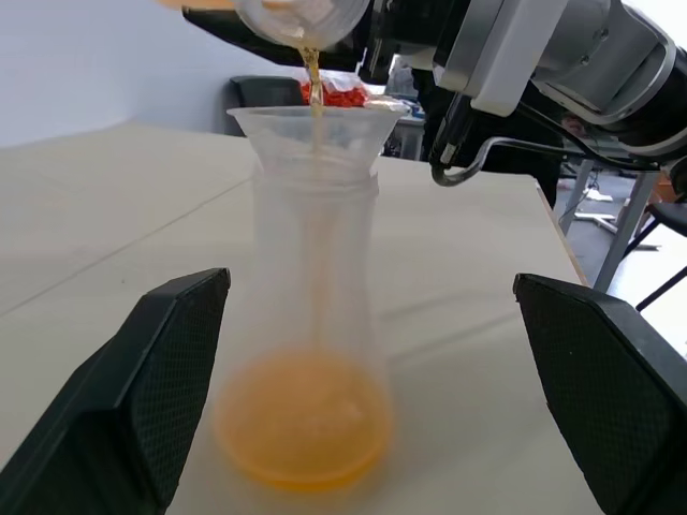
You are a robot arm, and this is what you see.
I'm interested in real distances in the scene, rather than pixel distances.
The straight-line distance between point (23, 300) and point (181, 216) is 0.183 m.
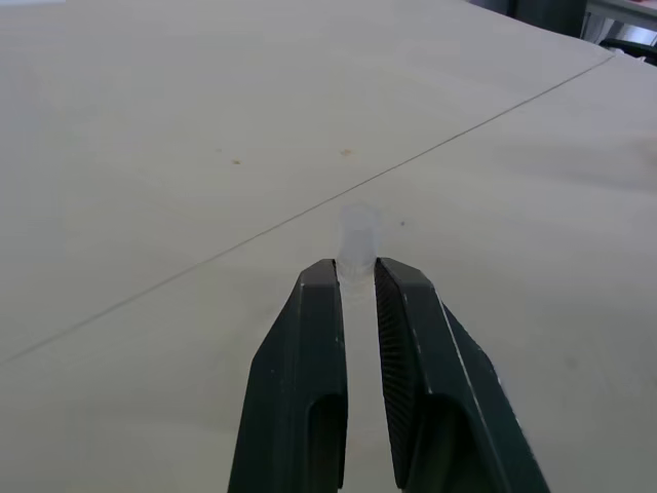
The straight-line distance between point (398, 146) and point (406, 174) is 0.031 m.
